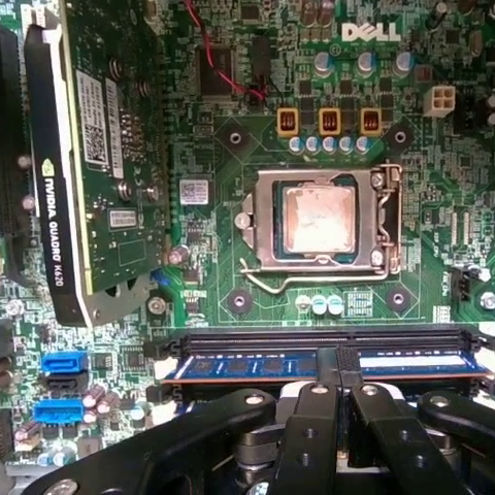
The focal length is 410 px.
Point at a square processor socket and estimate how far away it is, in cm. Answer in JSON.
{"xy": [318, 210], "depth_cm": 18.4}
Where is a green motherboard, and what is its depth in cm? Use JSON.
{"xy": [233, 193], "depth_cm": 18.8}
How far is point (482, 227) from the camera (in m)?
0.19
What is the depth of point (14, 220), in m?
0.18
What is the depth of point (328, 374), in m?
0.14
